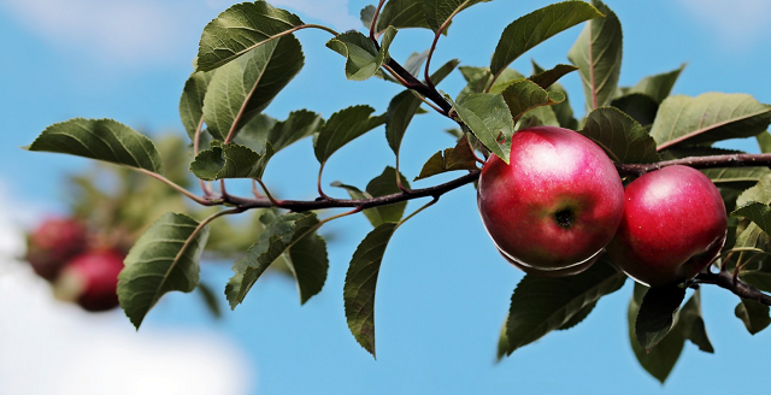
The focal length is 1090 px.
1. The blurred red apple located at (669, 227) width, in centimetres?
6.2
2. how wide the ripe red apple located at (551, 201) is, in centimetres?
7.1
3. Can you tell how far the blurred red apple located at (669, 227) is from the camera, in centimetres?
53.5
